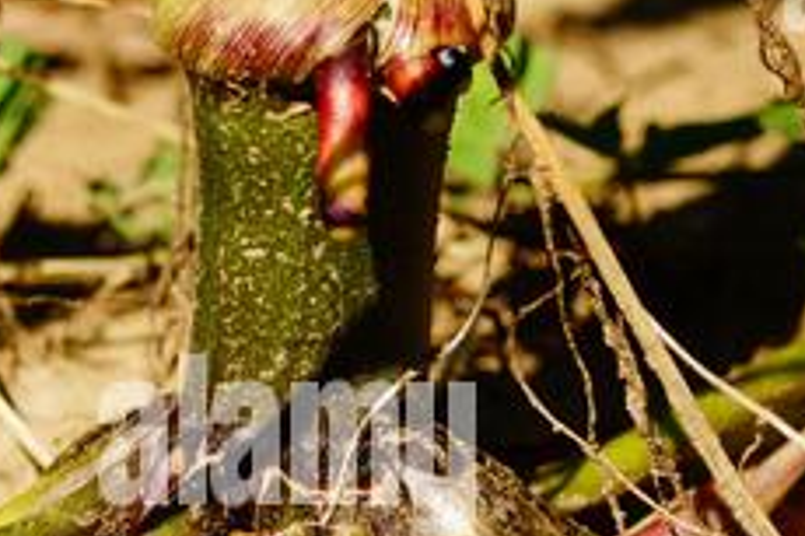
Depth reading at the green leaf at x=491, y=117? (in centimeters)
42.5cm.

